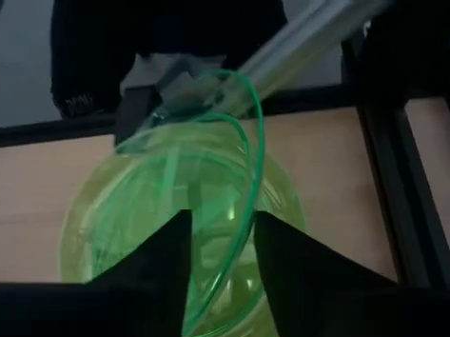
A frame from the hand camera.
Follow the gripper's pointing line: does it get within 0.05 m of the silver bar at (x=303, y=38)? no
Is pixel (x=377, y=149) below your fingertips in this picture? no
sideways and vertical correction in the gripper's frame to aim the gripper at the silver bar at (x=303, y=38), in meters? 0.042 to the right, 0.067 up
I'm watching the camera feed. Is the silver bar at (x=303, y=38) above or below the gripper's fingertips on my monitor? above
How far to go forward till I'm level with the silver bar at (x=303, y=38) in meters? 0.074
